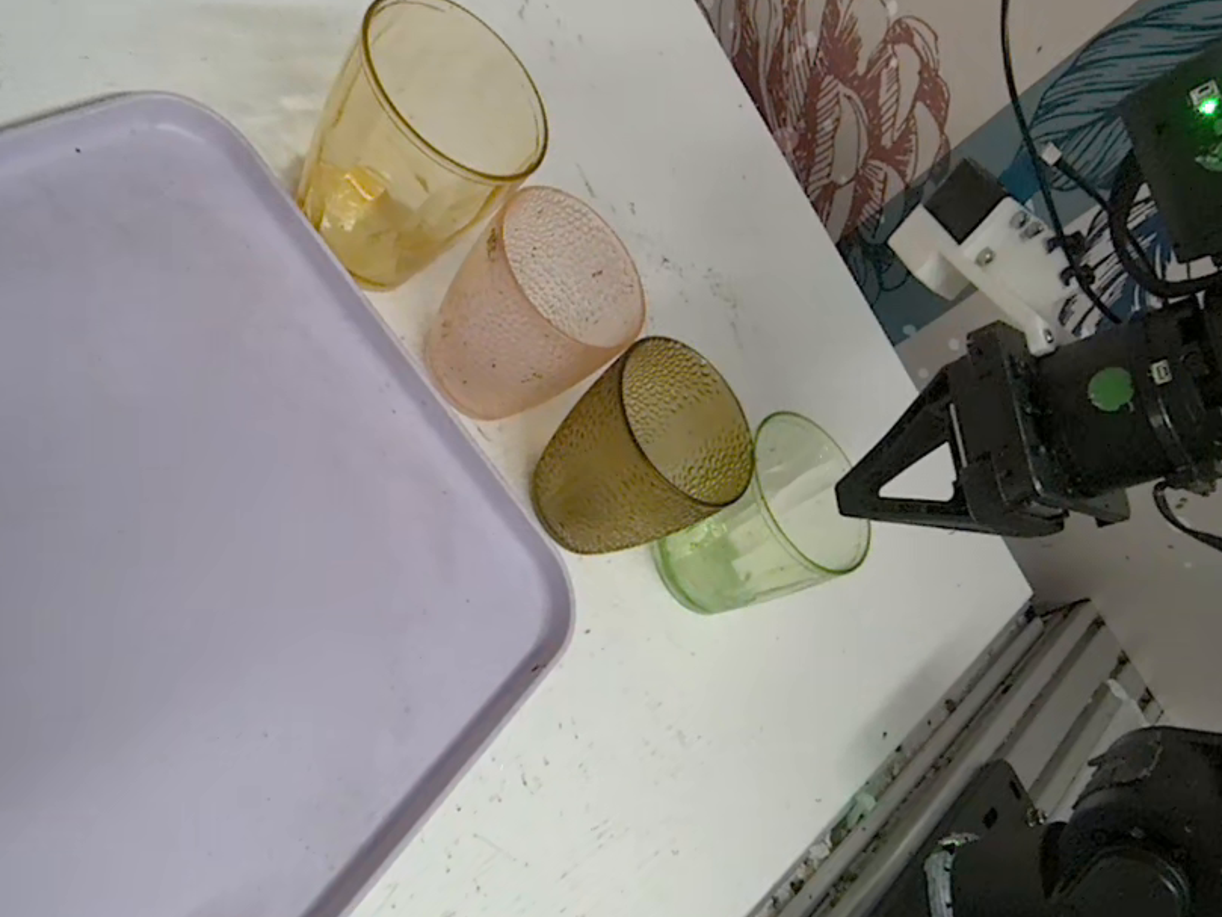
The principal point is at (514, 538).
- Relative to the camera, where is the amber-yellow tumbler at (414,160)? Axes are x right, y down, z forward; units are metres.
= -0.037, -0.125, 0.376
